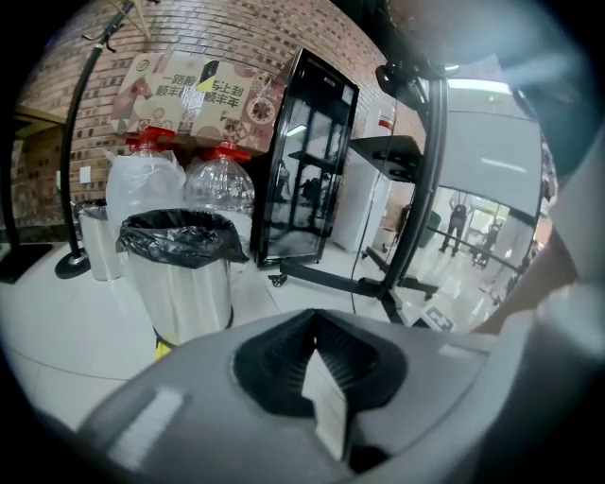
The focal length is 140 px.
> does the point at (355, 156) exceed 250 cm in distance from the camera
Nope.
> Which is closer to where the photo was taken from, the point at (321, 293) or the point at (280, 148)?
The point at (280, 148).
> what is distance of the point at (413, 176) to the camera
42.7 cm.
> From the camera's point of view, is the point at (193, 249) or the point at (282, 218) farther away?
The point at (282, 218).
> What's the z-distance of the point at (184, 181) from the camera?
32.0 cm.
